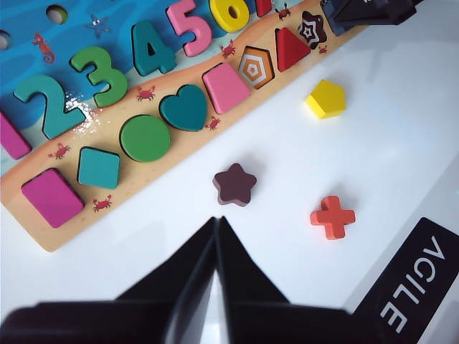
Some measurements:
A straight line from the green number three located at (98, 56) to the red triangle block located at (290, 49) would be 16.4 cm long.
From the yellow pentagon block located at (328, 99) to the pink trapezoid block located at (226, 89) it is 9.1 cm.
